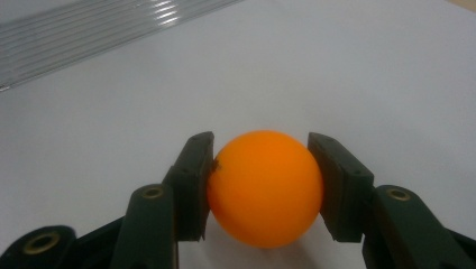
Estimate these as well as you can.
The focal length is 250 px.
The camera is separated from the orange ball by 2.5 inches.
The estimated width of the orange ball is 1.4 inches.
